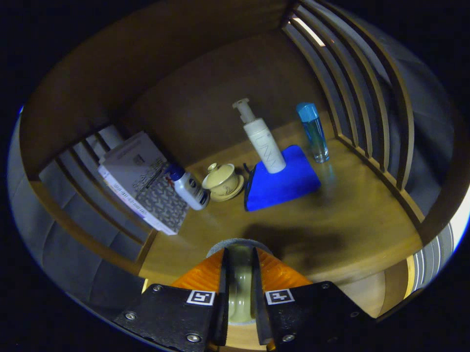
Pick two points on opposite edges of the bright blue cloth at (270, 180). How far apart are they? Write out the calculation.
Actual span ≈ 14.1 cm
Endpoints: (246, 190), (310, 165)
Span in pixels = √((310 − 246)² + (190 − 165)²) = 69 px
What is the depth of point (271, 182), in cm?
31.0
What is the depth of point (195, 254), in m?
0.269
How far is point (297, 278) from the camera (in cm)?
8.0
